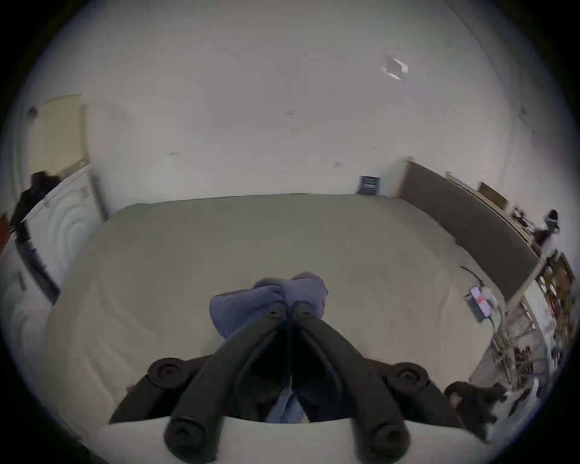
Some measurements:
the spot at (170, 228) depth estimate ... 635 millimeters
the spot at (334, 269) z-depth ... 540 millimeters
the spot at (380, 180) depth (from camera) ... 1153 millimeters
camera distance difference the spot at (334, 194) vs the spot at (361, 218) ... 282 millimeters
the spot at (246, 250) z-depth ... 576 millimeters
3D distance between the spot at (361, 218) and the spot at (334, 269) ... 424 millimeters
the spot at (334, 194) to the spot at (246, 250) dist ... 782 millimeters
